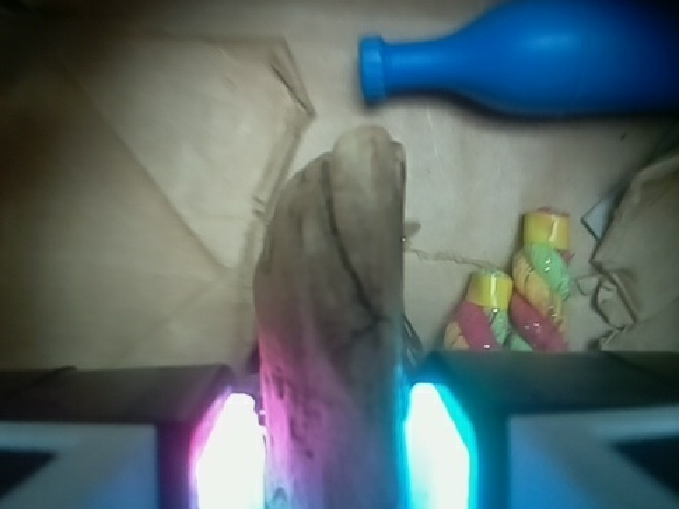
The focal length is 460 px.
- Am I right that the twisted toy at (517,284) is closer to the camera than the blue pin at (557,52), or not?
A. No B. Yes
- A. No
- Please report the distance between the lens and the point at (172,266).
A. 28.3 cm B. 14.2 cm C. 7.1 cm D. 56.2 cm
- B. 14.2 cm
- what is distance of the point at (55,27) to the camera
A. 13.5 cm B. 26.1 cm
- A. 13.5 cm
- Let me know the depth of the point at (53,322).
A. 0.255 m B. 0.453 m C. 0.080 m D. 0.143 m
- D. 0.143 m
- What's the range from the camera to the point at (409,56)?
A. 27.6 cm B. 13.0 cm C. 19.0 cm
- B. 13.0 cm
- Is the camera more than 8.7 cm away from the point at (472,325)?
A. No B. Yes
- B. Yes
